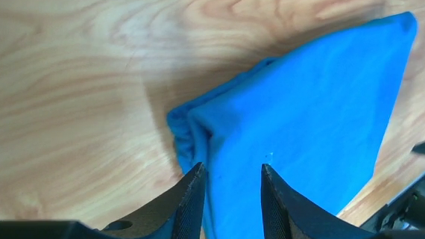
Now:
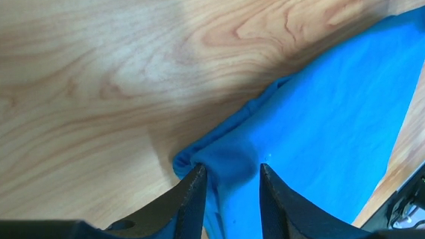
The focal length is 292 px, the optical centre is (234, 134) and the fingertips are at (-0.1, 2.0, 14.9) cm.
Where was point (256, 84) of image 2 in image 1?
[247, 60]
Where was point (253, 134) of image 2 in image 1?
[242, 102]
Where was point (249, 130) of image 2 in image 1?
[238, 97]
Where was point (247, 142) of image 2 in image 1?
[236, 108]
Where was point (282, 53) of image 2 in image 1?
[272, 35]
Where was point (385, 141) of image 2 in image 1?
[371, 138]
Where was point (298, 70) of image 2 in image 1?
[287, 52]
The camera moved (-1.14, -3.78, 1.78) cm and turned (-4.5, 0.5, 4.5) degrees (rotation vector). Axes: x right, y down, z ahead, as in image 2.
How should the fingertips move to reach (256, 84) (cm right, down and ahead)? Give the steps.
Same point in image 1: (247, 60)
Lens distortion: small
Without the rotation = (247, 60) rotated by (4.5, -0.5, -4.5) degrees = (238, 34)
Disparity in y = 34 - 84 = -50 px
Pixels from centre = 34 - 134 = -100 px
Depth = (focal length · move down - pixels from centre · move ahead) / disparity = (292 · (-3.78) - (-100) · 1.78) / (-50) = (-1103.76 - (-178)) / (-50) = -925.76 / (-50) = 18.5 cm
Right of the camera = (x - centre x) · depth / focal length = (256 - 234) · 18.5 / 292 = 1.4 cm
Down from the camera = (y - centre y) · depth / focal length = (84 - 134) · 18.5 / 292 = -3.2 cm
Offset = (right, down, depth) - fingertips = (1.4, -3.2, 18.5) - (-0.1, 2.0, 14.9) = (1.5, -5.2, 3.6) cm
Would the fingertips close on that exact spot? no
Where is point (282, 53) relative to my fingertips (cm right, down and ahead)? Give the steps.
Same point in image 1: (272, 35)
Lens distortion: small
Without the rotation = (272, 35) rotated by (4.5, -0.5, -4.5) degrees = (262, 6)
Disparity in y = 6 - 53 = -47 px
Pixels from centre = 6 - 134 = -128 px
Depth = (focal length · move down - pixels from centre · move ahead) / disparity = (292 · (-3.78) - (-128) · 1.78) / (-47) = (-1103.76 - (-227.84)) / (-47) = -875.92 / (-47) = 18.6 cm
Right of the camera = (x - centre x) · depth / focal length = (282 - 234) · 18.6 / 292 = 3.1 cm
Down from the camera = (y - centre y) · depth / focal length = (53 - 134) · 18.6 / 292 = -5.2 cm
Offset = (right, down, depth) - fingertips = (3.1, -5.2, 18.6) - (-0.1, 2.0, 14.9) = (3.2, -7.2, 3.7) cm
Would the fingertips close on that exact spot? no
